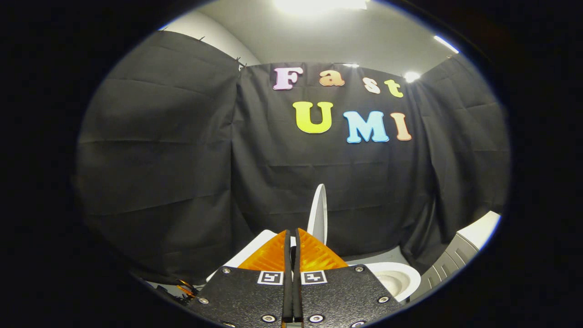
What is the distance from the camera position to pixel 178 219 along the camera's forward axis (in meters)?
0.522

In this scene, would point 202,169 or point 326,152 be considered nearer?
point 202,169

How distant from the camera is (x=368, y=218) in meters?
0.998

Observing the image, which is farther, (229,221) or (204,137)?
(229,221)

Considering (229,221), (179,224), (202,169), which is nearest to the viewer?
(179,224)

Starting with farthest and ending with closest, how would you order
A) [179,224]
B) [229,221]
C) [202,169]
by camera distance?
[229,221] > [202,169] > [179,224]

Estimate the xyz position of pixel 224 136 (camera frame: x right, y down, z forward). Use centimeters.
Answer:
(-47.2, -25.1, 87.2)

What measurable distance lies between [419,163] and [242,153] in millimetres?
1399

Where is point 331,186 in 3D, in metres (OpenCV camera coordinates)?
(0.236, 0.126, 0.990)

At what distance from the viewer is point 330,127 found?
3.200 ft

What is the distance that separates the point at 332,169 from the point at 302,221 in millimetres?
467

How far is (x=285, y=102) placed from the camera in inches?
38.31

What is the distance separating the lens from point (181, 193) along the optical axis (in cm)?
56.4

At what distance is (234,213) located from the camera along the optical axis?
951 mm

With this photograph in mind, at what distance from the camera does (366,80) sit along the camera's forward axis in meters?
0.962

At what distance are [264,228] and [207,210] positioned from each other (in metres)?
0.466

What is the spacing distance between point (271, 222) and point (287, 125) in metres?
0.785

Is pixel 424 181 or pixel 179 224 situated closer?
pixel 179 224

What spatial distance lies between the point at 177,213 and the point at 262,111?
0.909 metres

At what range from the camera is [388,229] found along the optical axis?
39.68 inches

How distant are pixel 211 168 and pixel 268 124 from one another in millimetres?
509

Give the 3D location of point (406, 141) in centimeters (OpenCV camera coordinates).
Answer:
(90.4, -26.9, 96.8)

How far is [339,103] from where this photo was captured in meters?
0.970
